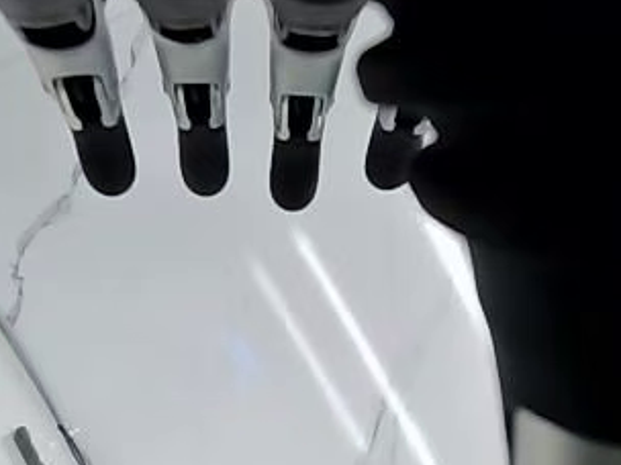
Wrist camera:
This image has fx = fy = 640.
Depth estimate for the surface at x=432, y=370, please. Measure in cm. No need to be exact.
Around 78 centimeters.
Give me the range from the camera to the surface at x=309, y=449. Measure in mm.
I'd say 703 millimeters.
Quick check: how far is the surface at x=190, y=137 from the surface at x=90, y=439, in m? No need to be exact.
Looks like 0.56 meters.
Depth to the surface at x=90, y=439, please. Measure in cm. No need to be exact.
Its depth is about 63 centimeters.
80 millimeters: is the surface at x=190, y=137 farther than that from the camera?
Yes.
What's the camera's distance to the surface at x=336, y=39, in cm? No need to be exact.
Looks like 13 centimeters.
